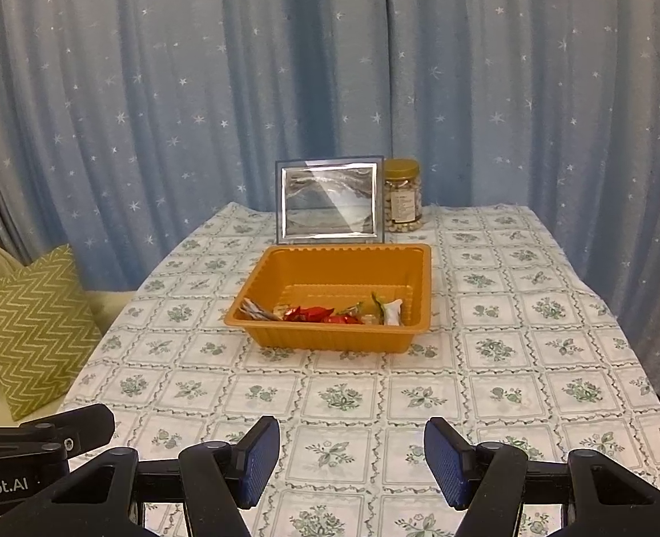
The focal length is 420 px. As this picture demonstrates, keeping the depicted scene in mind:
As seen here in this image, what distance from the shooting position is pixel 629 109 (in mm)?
811

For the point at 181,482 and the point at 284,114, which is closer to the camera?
the point at 181,482

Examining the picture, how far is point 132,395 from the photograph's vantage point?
0.530 metres

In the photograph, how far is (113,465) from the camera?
0.075 m

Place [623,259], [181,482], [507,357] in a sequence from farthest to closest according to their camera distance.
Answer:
[623,259]
[507,357]
[181,482]

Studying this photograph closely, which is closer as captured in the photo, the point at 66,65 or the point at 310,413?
the point at 310,413

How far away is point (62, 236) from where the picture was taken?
1242 mm

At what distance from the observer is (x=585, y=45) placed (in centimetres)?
80.8

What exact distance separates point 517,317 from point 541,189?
57.0 cm

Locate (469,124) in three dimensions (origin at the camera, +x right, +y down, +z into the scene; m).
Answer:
(0.328, -0.355, 0.955)

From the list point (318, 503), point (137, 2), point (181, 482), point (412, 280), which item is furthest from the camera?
point (137, 2)

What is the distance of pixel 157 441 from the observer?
0.454 m

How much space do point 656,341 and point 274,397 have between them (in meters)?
1.381

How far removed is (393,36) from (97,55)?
762 mm

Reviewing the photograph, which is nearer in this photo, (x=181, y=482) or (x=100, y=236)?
(x=181, y=482)

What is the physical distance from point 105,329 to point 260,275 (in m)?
0.754

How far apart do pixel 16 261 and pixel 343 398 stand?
1343mm

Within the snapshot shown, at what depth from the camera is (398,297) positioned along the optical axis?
65.8 cm

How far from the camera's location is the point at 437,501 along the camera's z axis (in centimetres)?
34.9

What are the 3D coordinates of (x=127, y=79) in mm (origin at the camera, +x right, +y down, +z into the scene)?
(-539, -519, 974)

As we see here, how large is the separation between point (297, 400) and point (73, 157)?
1117 millimetres

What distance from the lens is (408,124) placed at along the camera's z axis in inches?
37.17

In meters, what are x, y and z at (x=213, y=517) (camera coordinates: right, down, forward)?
(-0.020, 0.041, 0.061)
